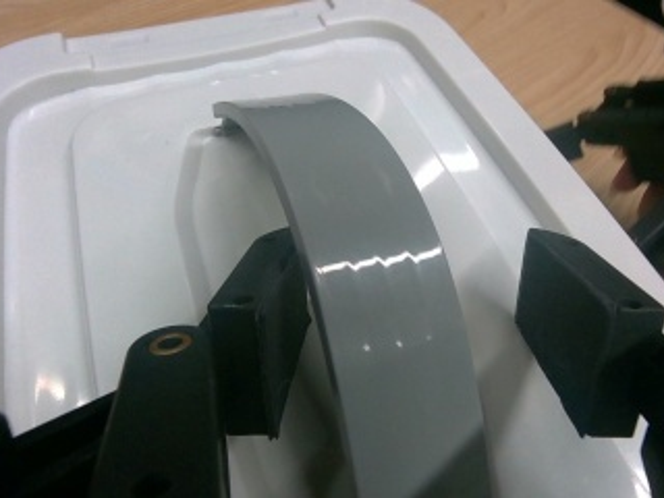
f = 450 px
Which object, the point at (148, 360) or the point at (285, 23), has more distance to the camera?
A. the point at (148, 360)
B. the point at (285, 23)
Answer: B. the point at (285, 23)
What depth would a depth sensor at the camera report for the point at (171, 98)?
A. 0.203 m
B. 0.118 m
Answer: A. 0.203 m
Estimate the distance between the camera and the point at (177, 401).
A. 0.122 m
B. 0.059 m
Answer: B. 0.059 m
